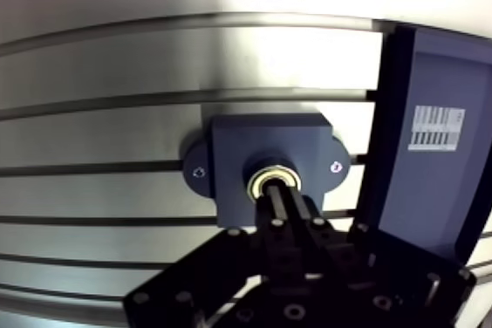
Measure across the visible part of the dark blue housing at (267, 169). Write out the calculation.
True size ≈ 11.8 cm
Opposite edges: (182, 172), (349, 167)
Apparent size = √((349 - 182)² + (172 - 167)²) = 167 px
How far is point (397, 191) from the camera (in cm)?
24.5
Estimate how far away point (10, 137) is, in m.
0.225
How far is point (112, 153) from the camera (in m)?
0.233
